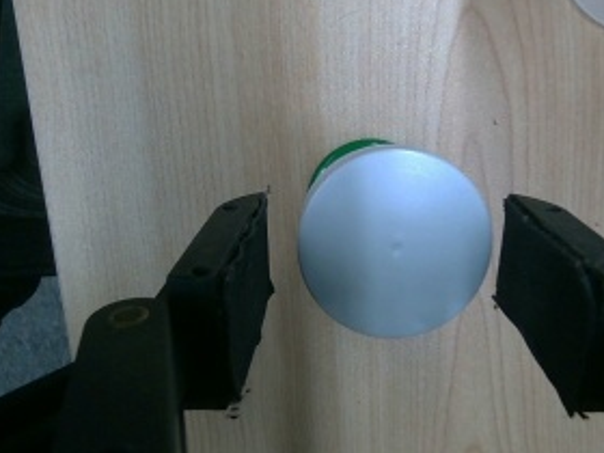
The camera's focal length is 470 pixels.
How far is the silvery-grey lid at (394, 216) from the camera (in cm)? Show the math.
Real span ≈ 4.0 cm
Opposite edges: (394, 145), (394, 337)
Apparent span = 337 − 145 = 192 px
Distance = focal length × real span / apparent span = 470 × 4.0 / 192 = 9.8 cm
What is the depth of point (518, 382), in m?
0.162
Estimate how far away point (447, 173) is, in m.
0.094
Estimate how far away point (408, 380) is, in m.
0.160
